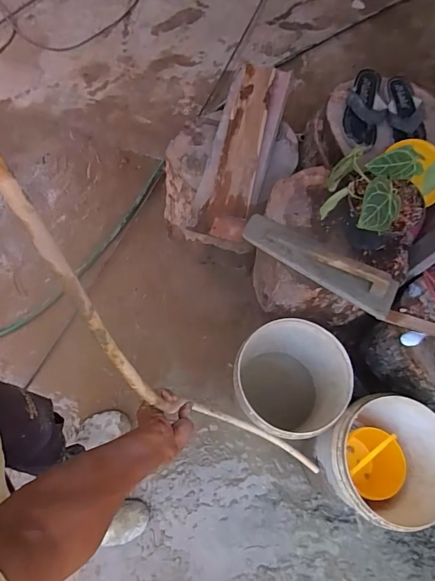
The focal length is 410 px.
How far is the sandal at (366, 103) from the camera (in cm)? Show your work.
Edge pixels: (374, 70), (356, 145)
Real size ≈ 21.5 cm
Apparent size = √((374 − 356)² + (145 − 70)²) = 77 px
Depth = focal length × real size / apparent size = 410 × 21.5 / 77 = 114.5 cm
